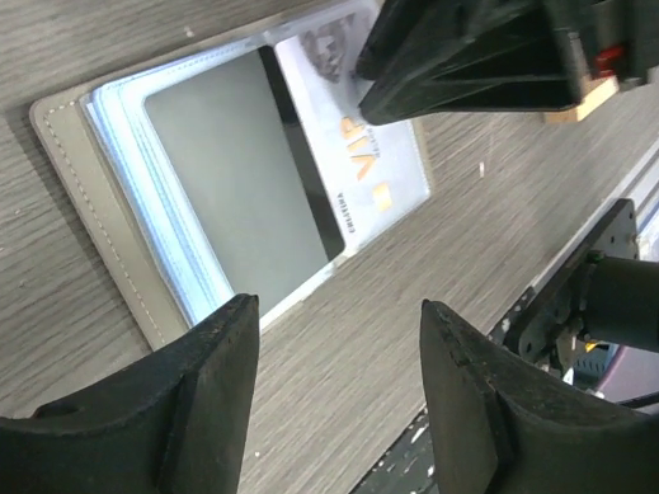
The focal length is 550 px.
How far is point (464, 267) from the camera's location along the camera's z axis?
30.9cm

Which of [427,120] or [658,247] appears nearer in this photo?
[427,120]

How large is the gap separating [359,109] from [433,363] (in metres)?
0.129

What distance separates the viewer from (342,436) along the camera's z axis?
0.257 meters

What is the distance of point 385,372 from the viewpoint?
0.899 ft

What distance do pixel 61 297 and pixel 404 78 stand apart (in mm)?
128

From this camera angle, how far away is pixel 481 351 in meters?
0.102

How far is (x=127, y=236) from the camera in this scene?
7.07 inches

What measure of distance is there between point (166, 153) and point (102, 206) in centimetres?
2.6

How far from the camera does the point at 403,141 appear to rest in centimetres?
24.1

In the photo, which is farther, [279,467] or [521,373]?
[279,467]

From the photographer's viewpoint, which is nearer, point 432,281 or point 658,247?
point 432,281

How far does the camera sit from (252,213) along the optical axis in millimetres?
196

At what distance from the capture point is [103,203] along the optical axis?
0.171 metres

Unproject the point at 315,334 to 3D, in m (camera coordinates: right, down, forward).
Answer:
(-0.006, 0.038, 0.240)

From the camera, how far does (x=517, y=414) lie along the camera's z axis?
68mm

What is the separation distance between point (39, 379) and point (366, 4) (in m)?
0.180

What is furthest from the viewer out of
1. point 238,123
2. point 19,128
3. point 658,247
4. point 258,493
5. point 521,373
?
point 658,247

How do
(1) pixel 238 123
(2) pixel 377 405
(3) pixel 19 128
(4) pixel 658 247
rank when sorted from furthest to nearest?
(4) pixel 658 247
(2) pixel 377 405
(1) pixel 238 123
(3) pixel 19 128

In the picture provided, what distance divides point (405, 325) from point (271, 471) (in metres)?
0.097

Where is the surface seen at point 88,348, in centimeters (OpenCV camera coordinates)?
(-7.6, 3.2, 17.5)

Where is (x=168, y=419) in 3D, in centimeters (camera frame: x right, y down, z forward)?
(-2.2, 2.3, 7.5)

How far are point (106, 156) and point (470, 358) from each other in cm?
12.5
